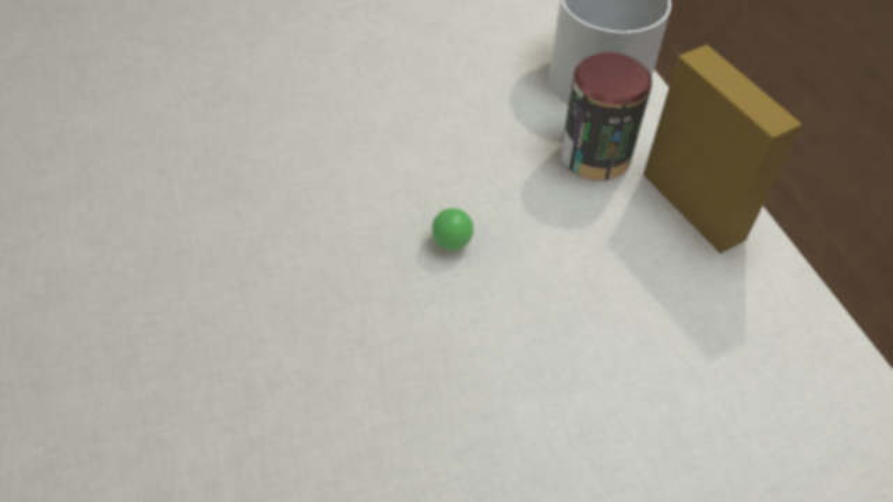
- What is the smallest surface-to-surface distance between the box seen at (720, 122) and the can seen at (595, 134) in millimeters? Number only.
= 15
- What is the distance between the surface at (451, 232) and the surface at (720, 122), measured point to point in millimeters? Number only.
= 253
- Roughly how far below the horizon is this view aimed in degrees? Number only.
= 52
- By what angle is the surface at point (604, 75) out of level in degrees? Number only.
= 0
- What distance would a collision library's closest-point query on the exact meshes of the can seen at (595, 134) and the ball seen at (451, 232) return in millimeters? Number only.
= 132
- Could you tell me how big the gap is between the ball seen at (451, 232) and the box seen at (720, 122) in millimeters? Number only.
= 195
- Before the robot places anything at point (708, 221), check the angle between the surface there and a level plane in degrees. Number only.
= 90
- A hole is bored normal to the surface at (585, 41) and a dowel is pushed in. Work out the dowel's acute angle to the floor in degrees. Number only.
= 0
